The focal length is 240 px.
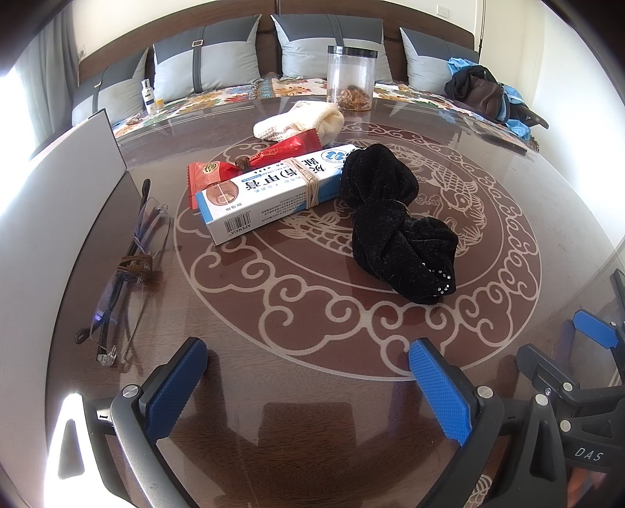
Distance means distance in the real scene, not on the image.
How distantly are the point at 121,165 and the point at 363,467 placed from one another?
0.384 m

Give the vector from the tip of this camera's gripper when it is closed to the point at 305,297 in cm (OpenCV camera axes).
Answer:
(-0.1, -2.0, 0.2)

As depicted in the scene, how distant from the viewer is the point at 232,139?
264 millimetres

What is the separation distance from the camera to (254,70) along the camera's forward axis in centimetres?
80.3

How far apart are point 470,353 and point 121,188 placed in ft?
1.206

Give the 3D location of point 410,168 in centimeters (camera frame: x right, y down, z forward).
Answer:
(10.9, -10.8, 21.9)

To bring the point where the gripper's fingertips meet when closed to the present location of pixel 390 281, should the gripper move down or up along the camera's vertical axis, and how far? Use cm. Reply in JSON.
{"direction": "up", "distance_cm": 3.0}

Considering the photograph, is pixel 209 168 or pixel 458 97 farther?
pixel 458 97

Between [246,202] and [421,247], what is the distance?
0.350ft

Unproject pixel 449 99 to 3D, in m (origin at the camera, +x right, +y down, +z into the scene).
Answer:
(0.768, -0.926, 0.870)

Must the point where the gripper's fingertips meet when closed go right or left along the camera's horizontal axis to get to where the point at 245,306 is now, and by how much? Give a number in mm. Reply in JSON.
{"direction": "left", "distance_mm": 34}

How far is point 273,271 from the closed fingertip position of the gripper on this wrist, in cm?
4.2

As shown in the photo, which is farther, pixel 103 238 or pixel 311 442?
pixel 103 238

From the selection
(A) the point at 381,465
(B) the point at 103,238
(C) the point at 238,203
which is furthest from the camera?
(B) the point at 103,238

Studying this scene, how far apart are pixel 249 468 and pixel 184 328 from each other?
0.268ft

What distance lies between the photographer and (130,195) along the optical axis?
20.4 centimetres

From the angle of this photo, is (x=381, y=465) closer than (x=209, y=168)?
Yes

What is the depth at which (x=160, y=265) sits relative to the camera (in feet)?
0.481

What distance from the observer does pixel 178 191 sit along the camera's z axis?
0.197 m

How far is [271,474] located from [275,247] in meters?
0.130

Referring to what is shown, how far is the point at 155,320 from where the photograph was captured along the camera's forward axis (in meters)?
0.122

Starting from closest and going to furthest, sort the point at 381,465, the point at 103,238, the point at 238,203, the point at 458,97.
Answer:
the point at 381,465, the point at 238,203, the point at 103,238, the point at 458,97

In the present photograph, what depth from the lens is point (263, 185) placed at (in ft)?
0.515

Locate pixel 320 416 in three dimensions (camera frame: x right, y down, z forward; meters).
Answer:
(0.006, 0.066, 0.096)

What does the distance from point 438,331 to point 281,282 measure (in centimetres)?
9.6

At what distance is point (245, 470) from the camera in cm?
7.9

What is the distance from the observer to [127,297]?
131mm
